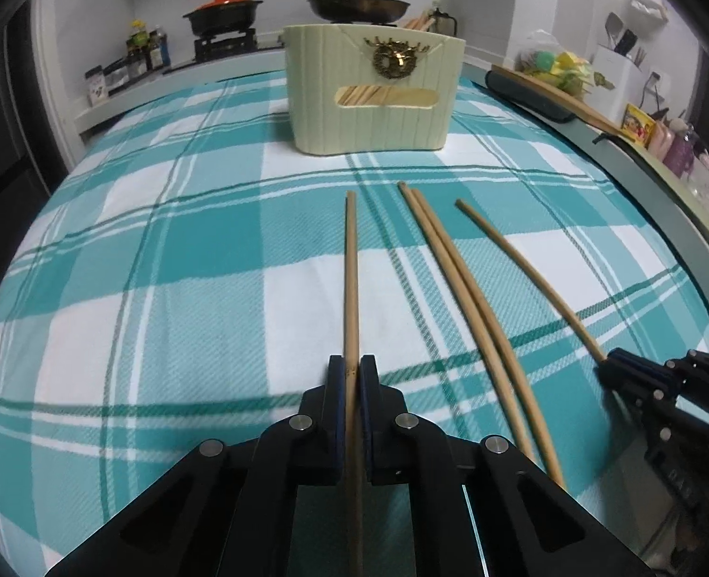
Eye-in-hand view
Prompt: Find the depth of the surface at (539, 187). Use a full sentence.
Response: From the viewpoint of this photo, the surface at (539, 187) is 24.7 cm away.

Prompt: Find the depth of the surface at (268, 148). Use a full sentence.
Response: From the viewpoint of this photo, the surface at (268, 148) is 25.6 cm away.

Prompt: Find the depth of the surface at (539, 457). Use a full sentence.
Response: From the viewpoint of this photo, the surface at (539, 457) is 9.9 cm away.

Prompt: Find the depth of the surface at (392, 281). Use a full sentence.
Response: From the viewpoint of this photo, the surface at (392, 281) is 15.9 cm away.

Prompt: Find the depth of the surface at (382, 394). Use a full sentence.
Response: From the viewpoint of this photo, the surface at (382, 394) is 9.3 cm away.

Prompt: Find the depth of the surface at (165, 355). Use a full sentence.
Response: From the viewpoint of this photo, the surface at (165, 355) is 12.3 cm away.

